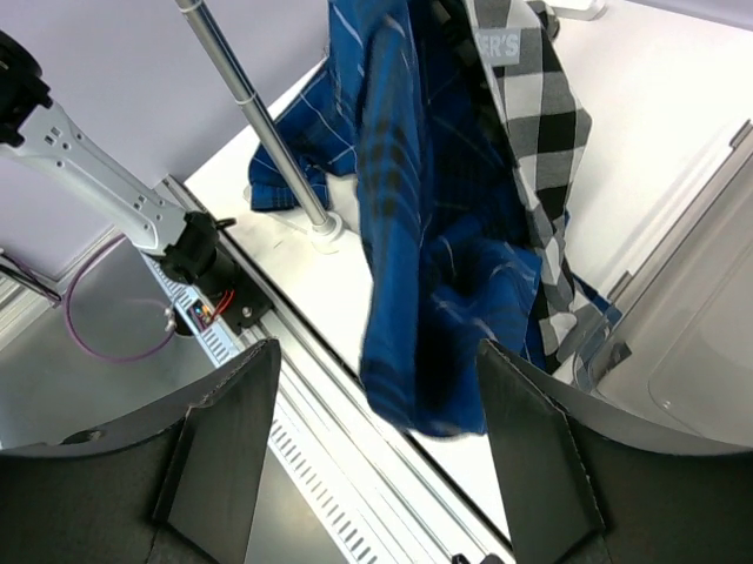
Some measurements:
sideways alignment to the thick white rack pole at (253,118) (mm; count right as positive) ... -131
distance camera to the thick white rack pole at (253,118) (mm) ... 484
